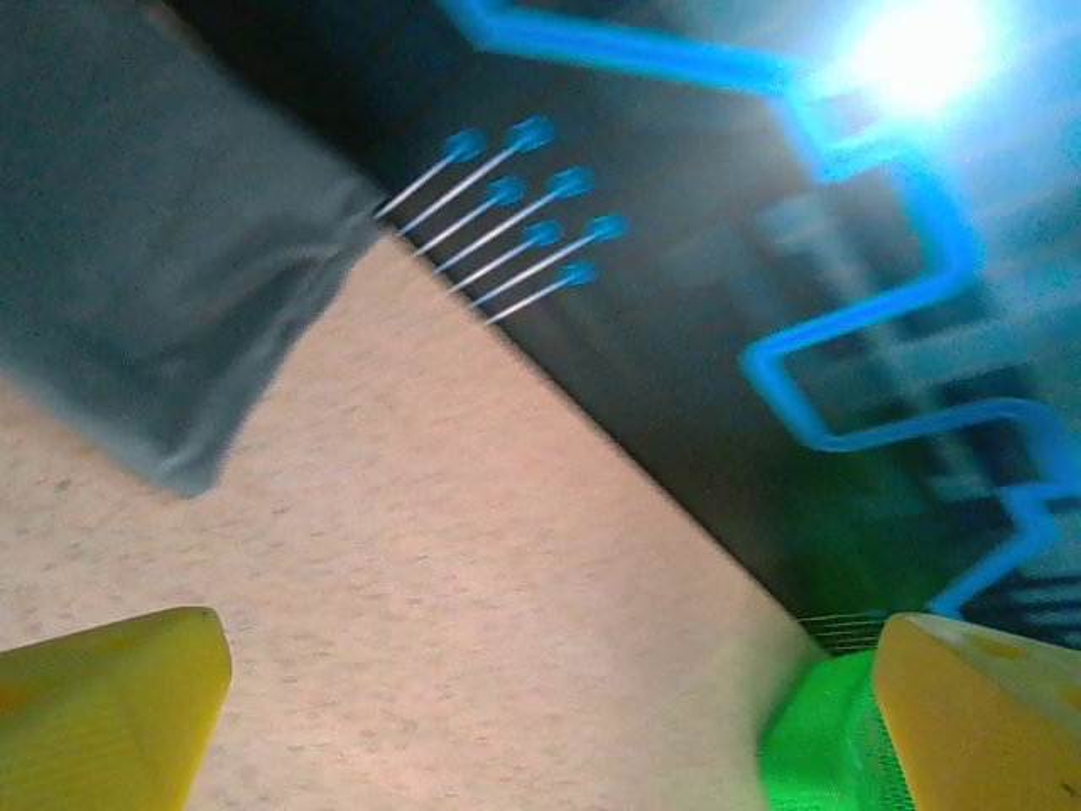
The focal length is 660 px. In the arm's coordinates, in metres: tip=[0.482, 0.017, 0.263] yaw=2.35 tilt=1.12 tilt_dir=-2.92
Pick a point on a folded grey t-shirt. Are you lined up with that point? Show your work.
Folded grey t-shirt: pixel (154, 239)
Where the gripper would land if it went straight down: (62, 661)
Offset right in the image ≈ -0.016 m (measured parallel to the ground, though from here the point appears right of the landing spot)
Offset up in the image ≈ 0.179 m
Image right, in the arm's axes = (cos(yaw), sin(yaw)) = (cos(2.35), sin(2.35)) = (-0.703, 0.711)
Image up, in the arm's axes = (-sin(yaw), cos(yaw)) = (-0.711, -0.703)
Move = offset right × image right + offset up × image up = -0.016 × (-0.703, 0.711) + 0.179 × (-0.711, -0.703) = (-0.116, -0.137) m
New position = tip + move = (0.482, 0.017) + (-0.116, -0.137) = (0.366, -0.120) m
Length of the move = √((-0.116)² + (-0.137)²) = 0.180 m
Lined up (within 0.02 m)? 0.180 ≥ 0.02, so no
